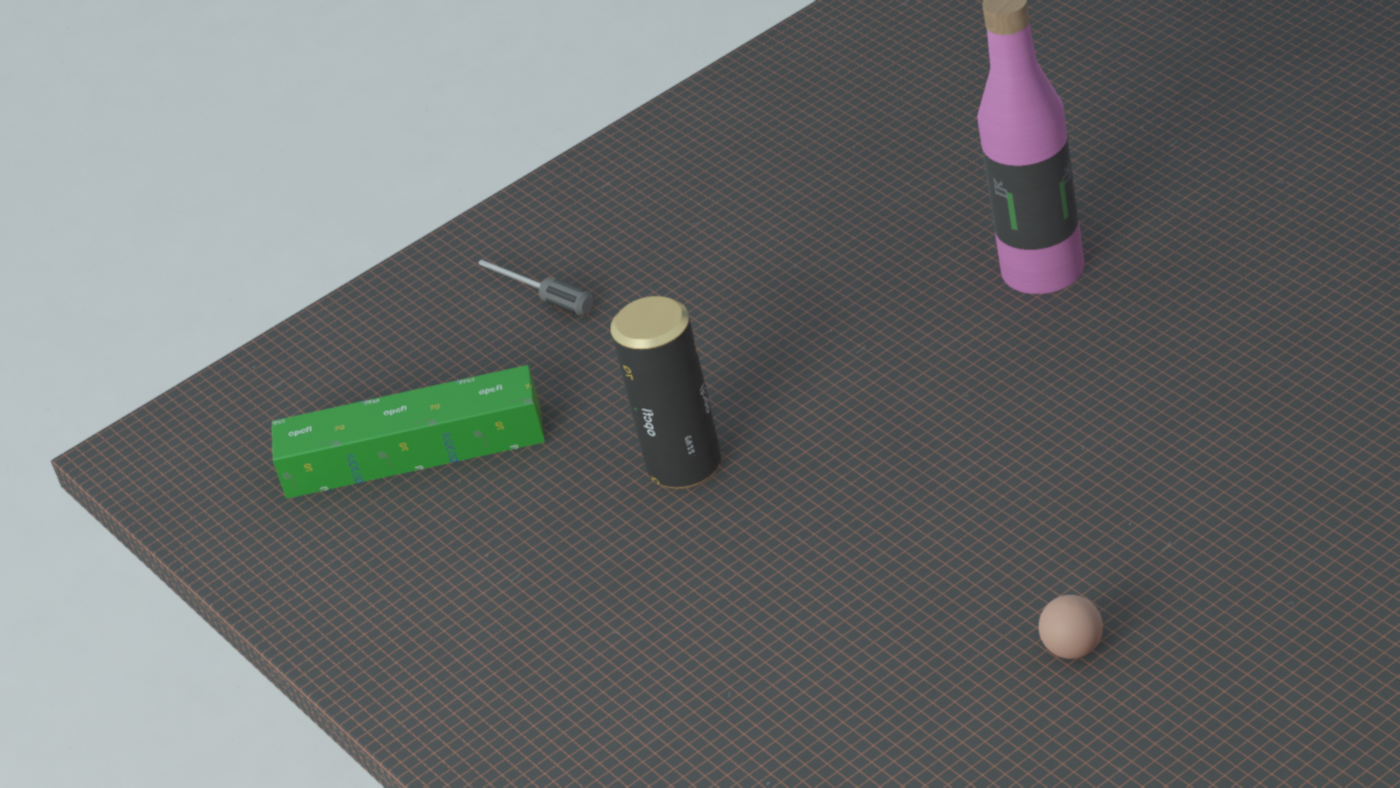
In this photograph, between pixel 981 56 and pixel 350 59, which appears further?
pixel 350 59

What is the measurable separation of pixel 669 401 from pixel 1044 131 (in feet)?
1.059

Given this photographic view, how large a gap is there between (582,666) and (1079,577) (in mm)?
327

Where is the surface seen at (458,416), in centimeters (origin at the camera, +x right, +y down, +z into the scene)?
(-16.9, 1.6, 227.8)

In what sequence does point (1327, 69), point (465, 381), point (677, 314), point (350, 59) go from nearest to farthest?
1. point (677, 314)
2. point (465, 381)
3. point (1327, 69)
4. point (350, 59)

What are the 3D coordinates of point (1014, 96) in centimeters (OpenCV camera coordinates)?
(21.5, -20.4, 222.8)

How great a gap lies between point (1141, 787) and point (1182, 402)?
1.150 ft

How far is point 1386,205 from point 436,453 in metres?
0.701

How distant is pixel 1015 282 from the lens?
233.0cm

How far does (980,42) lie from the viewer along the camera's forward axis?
257.8 centimetres

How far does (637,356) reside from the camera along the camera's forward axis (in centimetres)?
215.7

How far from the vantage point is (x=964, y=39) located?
2585 mm

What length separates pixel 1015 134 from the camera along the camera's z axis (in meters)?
2.238

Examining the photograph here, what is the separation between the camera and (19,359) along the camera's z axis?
11.843 feet

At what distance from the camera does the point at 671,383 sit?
217.1 centimetres

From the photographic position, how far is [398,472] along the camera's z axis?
7.545 feet
